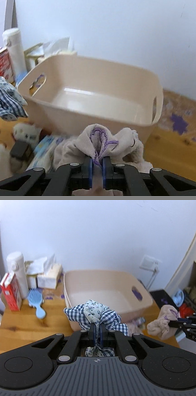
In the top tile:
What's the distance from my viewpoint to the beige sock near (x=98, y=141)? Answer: 12.4 centimetres
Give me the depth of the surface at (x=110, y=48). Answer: 54.0 centimetres
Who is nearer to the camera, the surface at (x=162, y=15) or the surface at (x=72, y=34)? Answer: the surface at (x=162, y=15)
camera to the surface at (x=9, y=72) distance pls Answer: 48.3 centimetres
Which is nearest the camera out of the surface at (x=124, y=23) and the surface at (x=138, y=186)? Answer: the surface at (x=138, y=186)
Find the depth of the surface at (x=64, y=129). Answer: 31.5 centimetres
